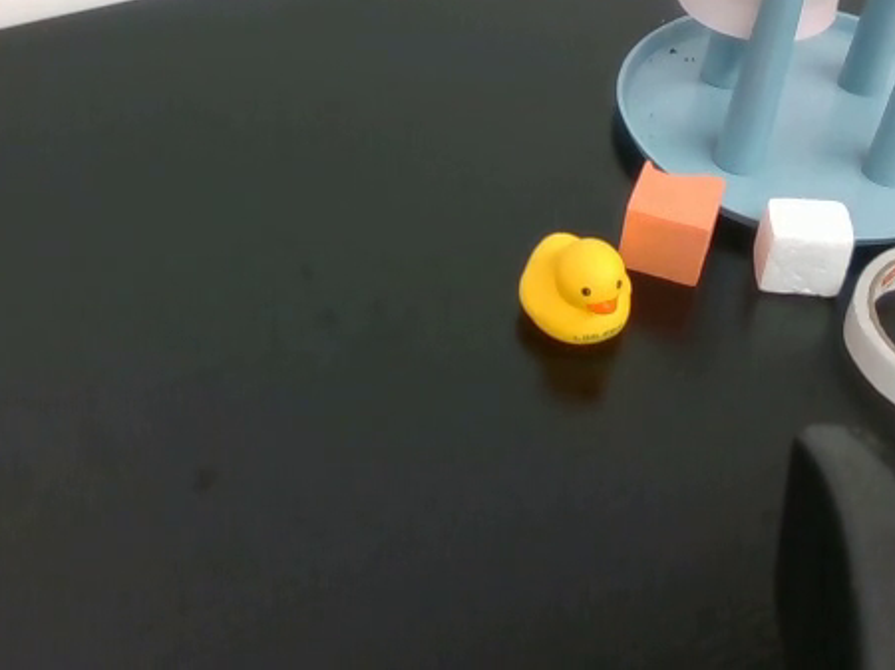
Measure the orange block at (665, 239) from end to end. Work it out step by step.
Physical span ~ 4.4 cm
Opposite edges: (656, 275), (681, 176)
Span in pixels = sqrt((681 - 656)**2 + (275 - 176)**2) = 102 px
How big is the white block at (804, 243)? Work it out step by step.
Physical span ~ 4.0 cm
Opposite edges: (801, 292), (807, 199)
Span in pixels = sqrt((807 - 801)**2 + (292 - 199)**2) = 93 px
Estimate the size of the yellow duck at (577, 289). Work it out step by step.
Physical span ~ 4.5 cm
Opposite edges: (522, 279), (630, 300)
Span in pixels = sqrt((630 - 522)**2 + (300 - 279)**2) = 110 px
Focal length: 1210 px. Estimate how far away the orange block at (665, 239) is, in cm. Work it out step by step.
Depth = focal length * physical span / span in pixels = 1210 * 4.4 / 102 = 52.2 cm
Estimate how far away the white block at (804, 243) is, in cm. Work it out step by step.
Depth = focal length * physical span / span in pixels = 1210 * 4.0 / 93 = 52.0 cm
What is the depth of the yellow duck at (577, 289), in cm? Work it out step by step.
Depth = focal length * physical span / span in pixels = 1210 * 4.5 / 110 = 49.5 cm
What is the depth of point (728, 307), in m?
0.517
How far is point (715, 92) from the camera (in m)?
0.628
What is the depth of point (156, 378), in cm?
47.4
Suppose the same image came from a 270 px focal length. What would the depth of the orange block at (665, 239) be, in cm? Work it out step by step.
Depth = focal length * physical span / span in pixels = 270 * 4.4 / 102 = 11.6 cm
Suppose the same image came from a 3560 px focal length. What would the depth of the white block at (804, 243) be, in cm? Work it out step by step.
Depth = focal length * physical span / span in pixels = 3560 * 4.0 / 93 = 153.1 cm
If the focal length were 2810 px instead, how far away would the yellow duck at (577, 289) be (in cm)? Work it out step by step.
Depth = focal length * physical span / span in pixels = 2810 * 4.5 / 110 = 115.0 cm
